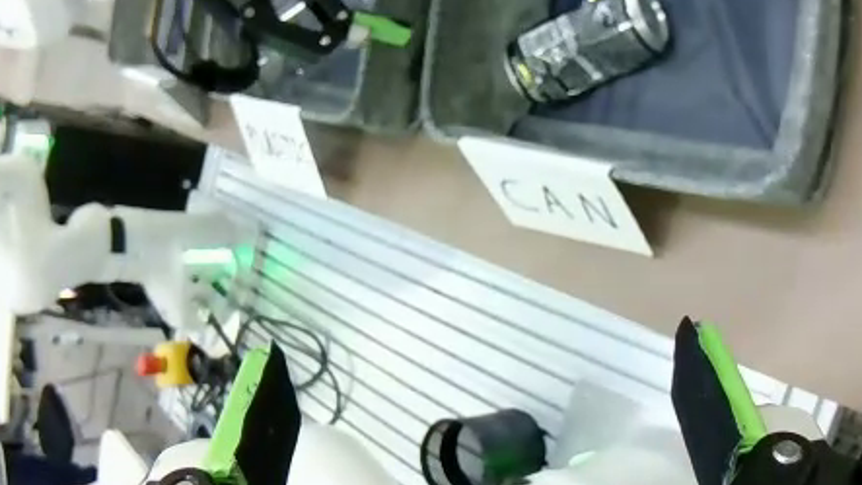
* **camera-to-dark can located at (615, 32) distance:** 47.0 cm
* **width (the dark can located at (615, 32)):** 5.6 cm
